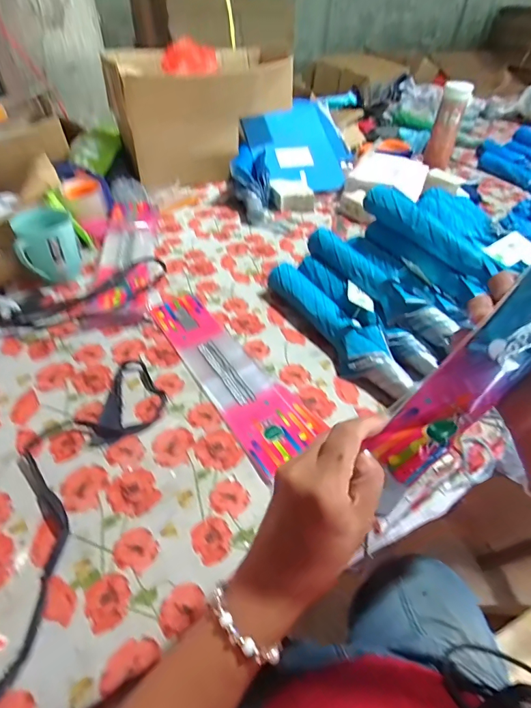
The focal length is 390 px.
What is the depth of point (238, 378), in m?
0.520
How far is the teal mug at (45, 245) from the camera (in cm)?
61.0
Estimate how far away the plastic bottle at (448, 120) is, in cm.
101.3
